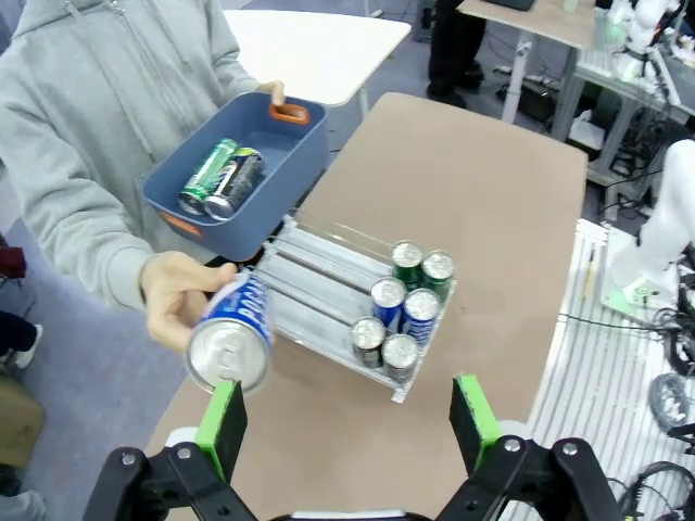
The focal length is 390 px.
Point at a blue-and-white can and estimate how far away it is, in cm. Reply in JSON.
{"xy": [424, 304], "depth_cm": 57.1}
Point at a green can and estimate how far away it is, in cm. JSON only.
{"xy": [406, 254], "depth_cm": 61.7}
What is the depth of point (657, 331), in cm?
75.1
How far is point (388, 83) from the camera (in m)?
2.588
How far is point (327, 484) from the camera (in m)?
0.575
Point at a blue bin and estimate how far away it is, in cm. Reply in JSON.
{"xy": [247, 125], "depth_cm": 66.0}
